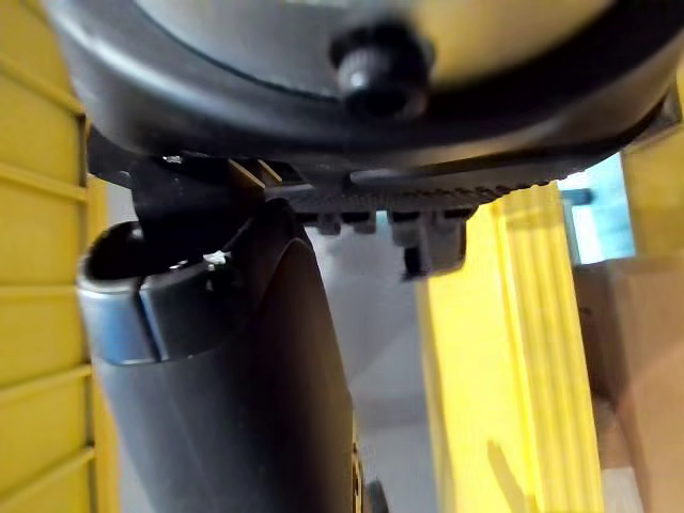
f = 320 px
How far off is point (374, 21) from whoever took this picture? Give it in metres.
=> 0.044 m
How far does the camera sit from point (480, 66)? Give it in metres.
=> 0.050 m
Next, the distance between point (167, 124) and point (639, 107). Give it in metres.
=> 0.080 m
What distance separates point (292, 324) from the camera? Give it in metres.
=> 0.066 m
Any idea how far point (374, 21) is from point (480, 66)? Give it in metres.
=> 0.018 m
